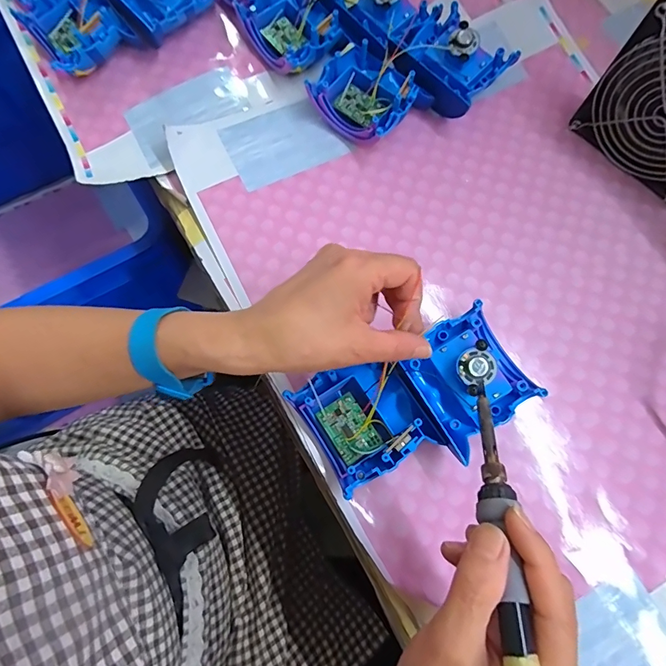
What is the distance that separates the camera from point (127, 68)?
404 millimetres

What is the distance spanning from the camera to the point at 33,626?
183 mm

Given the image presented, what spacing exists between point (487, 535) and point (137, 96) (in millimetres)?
452

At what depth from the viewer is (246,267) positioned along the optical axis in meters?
0.35

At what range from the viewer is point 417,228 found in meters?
0.37

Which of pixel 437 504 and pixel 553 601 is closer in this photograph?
pixel 553 601

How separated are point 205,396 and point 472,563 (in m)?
0.42

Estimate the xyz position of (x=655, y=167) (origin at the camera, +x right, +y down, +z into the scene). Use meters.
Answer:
(0.278, -0.142, 0.363)

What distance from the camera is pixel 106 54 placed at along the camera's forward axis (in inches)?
15.41

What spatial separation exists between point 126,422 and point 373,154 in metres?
0.38

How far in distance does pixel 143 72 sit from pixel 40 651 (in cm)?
44.7

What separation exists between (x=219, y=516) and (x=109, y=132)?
396 millimetres

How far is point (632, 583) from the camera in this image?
0.29 m

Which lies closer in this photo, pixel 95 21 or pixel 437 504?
pixel 437 504

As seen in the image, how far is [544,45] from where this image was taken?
422 mm

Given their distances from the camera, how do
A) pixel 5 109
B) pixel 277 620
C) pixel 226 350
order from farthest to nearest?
1. pixel 5 109
2. pixel 277 620
3. pixel 226 350

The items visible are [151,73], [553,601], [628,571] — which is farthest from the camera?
[151,73]

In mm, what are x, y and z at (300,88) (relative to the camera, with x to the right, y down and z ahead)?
(-31, -235, 404)

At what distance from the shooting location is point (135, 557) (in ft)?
1.03

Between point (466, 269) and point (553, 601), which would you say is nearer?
point (553, 601)

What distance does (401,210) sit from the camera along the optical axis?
373mm

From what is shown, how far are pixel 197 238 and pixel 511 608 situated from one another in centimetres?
33.3

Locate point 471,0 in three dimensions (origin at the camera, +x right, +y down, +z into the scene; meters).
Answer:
(0.145, -0.349, 0.442)
